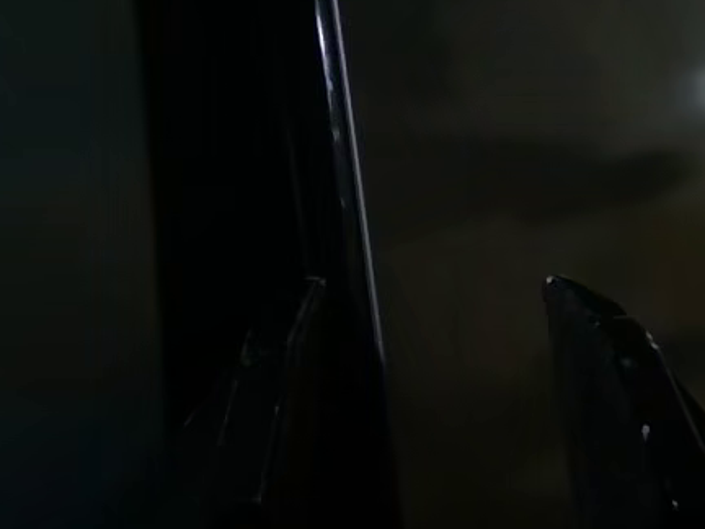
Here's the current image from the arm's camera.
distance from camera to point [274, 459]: 2.9 inches
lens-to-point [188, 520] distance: 2.7 inches
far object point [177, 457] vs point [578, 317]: Point [578, 317]
